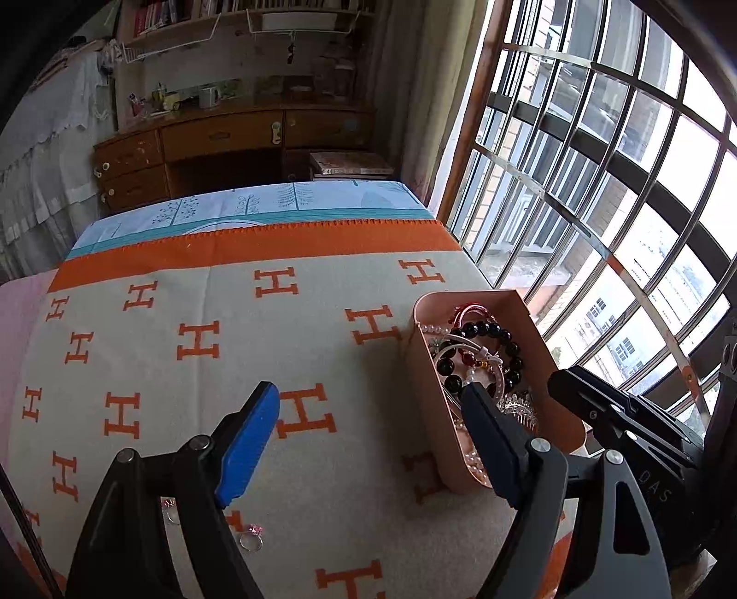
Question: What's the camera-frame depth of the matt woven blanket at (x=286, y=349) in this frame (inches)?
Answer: about 9.7 inches

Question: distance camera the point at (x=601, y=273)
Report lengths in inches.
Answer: about 17.7 inches

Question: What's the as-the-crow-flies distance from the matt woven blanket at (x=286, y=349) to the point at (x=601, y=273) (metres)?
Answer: about 0.622 metres

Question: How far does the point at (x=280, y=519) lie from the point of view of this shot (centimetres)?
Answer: about 15.2 centimetres

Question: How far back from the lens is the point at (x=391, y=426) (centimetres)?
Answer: about 21.3 centimetres

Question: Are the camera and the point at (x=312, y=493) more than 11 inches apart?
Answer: no

